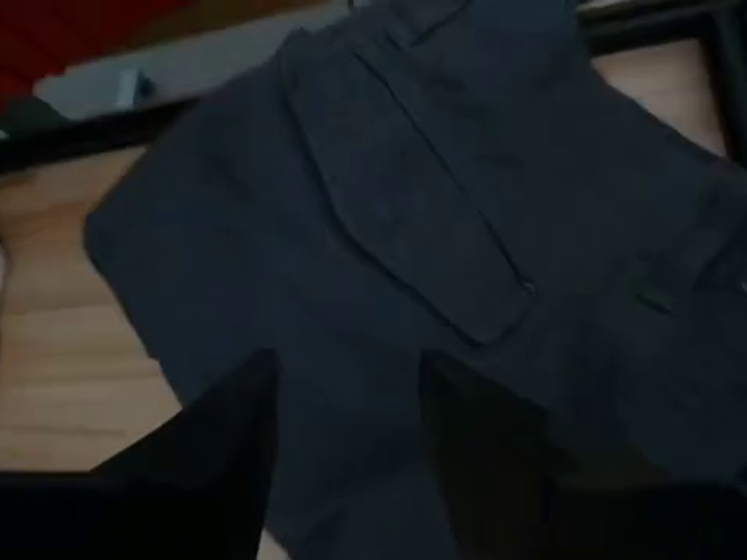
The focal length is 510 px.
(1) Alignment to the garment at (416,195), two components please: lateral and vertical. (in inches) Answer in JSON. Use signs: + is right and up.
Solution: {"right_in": 1.8, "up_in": 0.3}
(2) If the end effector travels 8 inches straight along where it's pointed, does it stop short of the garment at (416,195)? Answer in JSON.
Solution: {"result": false}
